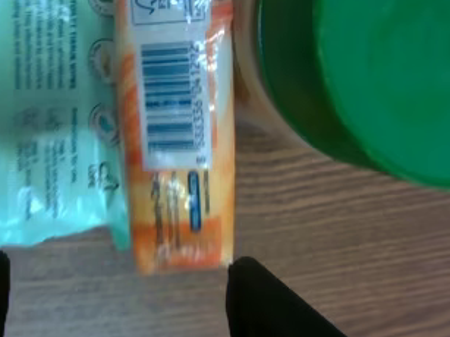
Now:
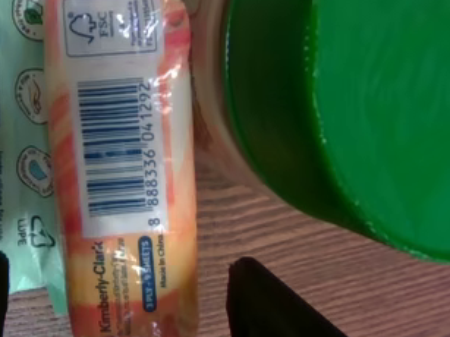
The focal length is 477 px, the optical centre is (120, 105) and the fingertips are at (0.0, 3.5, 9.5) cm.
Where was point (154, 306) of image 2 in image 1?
[199, 228]
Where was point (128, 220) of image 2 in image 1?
[179, 157]
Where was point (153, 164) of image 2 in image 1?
[200, 112]
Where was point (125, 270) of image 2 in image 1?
[176, 197]
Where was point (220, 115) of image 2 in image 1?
[256, 72]
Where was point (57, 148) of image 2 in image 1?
[123, 100]
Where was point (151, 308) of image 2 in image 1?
[196, 229]
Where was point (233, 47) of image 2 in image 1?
[265, 16]
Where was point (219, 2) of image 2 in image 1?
out of view
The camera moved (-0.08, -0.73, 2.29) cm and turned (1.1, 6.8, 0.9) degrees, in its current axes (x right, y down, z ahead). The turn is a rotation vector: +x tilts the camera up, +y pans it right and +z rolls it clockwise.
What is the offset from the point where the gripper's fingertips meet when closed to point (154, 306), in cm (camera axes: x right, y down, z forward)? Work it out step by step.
In image 1: (199, 228)
Lens distortion: small
With the camera's turn undone = (199, 228) rotated by (-1.1, -6.8, -0.9) degrees = (144, 235)
Shift in y = 235 − 306 = -71 px
Pixels from centre = 235 − 105 = 130 px
Depth = (focal length × move down − pixels from centre × move ahead) ÷ shift = (477 × (-0.73) − 130 × 2.29) ÷ (-71) = (-348.21 − 297.7) ÷ (-71) = -645.91 ÷ (-71) = 9.1 cm
Right of the camera = (x − centre x) × depth ÷ focal length = (154 − 120) × 9.1 ÷ 477 = 0.6 cm
Down from the camera = (y − centre y) × depth ÷ focal length = (306 − 105) × 9.1 ÷ 477 = 3.8 cm
Offset = (right, down, depth) − fingertips = (0.6, 3.8, 9.1) − (0.0, 3.5, 9.5) = (0.6, 0.3, -0.4) cm
Would closing now pinch that exact spot? yes
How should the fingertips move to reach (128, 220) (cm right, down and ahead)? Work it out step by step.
In image 1: (179, 157)
Lens distortion: small
With the camera's turn undone = (179, 157) rotated by (-1.1, -6.8, -0.9) degrees = (123, 165)
Shift in y = 165 − 220 = -55 px
Pixels from centre = 165 − 105 = 60 px
Depth = (focal length × move down − pixels from centre × move ahead) ÷ shift = (477 × (-0.73) − 60 × 2.29) ÷ (-55) = (-348.21 − 137.4) ÷ (-55) = -485.61 ÷ (-55) = 8.8 cm
Right of the camera = (x − centre x) × depth ÷ focal length = (128 − 120) × 8.8 ÷ 477 = 0.1 cm
Down from the camera = (y − centre y) × depth ÷ focal length = (220 − 105) × 8.8 ÷ 477 = 2.1 cm
Offset = (right, down, depth) − fingertips = (0.1, 2.1, 8.8) − (0.0, 3.5, 9.5) = (0.1, -1.4, -0.7) cm
Would closing now pinch that exact spot? maybe
